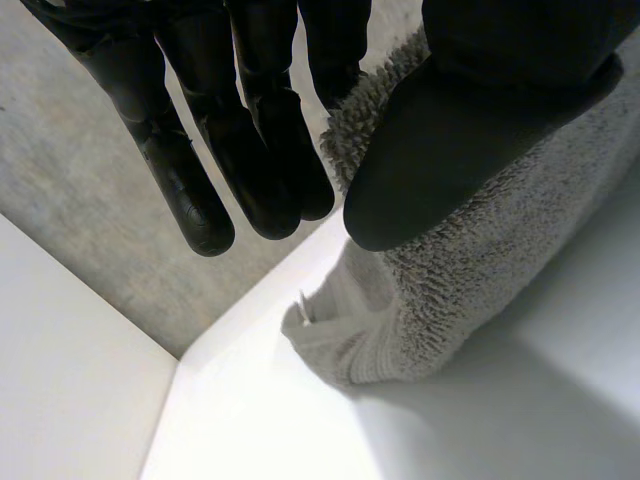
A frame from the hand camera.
In this image, is pixel [12, 281] over 80 cm away from the camera? Return a boolean. Answer: False
In this image, is pixel [230, 271] over 30 cm away from the camera? Return a boolean. Answer: True
In this image, is pixel [58, 202] over 30 cm away from the camera? Return a boolean. Answer: True
In this image, is pixel [33, 197] over 30 cm away from the camera? Return a boolean. Answer: True
In this image, is pixel [170, 223] over 45 cm away from the camera? Return a boolean. Answer: True
In this image, is pixel [538, 435] over 7 cm away from the camera? Return a boolean. Answer: True
Tell me the distance from the viewpoint to pixel [25, 420]. Round it. Answer: The depth is 40 cm.
Report the point-to-point distance between pixel [230, 271] and pixel [170, 223]. Round it. Answer: About 13 cm apart.
